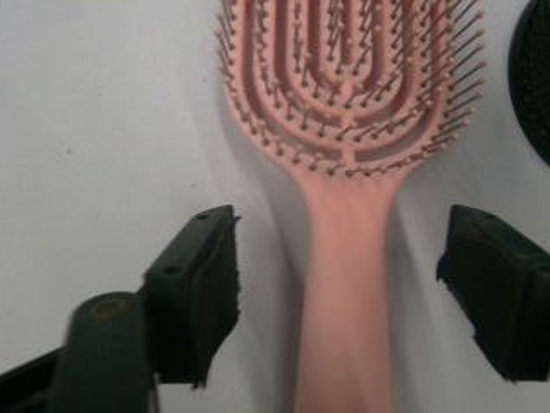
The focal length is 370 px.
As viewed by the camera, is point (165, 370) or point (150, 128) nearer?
point (165, 370)

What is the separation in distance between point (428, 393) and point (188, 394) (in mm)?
77

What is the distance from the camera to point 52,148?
0.406 feet

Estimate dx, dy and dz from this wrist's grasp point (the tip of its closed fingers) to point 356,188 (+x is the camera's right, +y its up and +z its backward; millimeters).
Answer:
(3, 11, 11)

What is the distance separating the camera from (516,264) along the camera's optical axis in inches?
2.52

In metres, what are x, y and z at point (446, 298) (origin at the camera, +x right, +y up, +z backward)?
(0.057, -0.030, -0.118)

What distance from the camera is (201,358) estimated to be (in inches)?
2.68

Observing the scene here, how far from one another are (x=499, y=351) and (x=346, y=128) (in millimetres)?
65

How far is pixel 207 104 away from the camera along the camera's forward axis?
12.4cm

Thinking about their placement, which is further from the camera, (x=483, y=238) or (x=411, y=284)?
(x=411, y=284)

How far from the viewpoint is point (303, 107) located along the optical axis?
105 millimetres

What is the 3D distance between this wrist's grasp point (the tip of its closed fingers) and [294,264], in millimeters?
20

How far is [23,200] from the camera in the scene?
0.123m

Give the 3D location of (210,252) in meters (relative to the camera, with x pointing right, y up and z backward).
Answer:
(-0.012, -0.009, -0.075)

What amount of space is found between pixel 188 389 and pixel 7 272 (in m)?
0.066

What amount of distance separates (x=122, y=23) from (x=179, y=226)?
0.068 metres

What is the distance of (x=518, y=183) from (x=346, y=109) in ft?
0.221

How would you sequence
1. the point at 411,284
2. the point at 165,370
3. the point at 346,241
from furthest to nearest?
1. the point at 411,284
2. the point at 346,241
3. the point at 165,370

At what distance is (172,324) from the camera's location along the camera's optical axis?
65 millimetres

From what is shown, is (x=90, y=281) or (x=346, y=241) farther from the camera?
(x=90, y=281)

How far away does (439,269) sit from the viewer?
11.5cm

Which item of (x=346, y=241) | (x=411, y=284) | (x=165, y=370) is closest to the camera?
(x=165, y=370)

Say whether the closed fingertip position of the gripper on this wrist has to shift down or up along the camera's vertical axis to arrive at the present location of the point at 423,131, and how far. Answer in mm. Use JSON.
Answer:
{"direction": "up", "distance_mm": 28}

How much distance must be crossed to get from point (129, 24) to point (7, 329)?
102 millimetres

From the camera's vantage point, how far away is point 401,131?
0.102 metres

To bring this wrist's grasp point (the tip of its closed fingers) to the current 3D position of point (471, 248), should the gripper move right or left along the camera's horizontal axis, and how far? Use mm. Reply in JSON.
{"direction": "right", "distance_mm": 24}

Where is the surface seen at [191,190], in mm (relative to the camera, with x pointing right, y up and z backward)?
(-26, 5, -122)
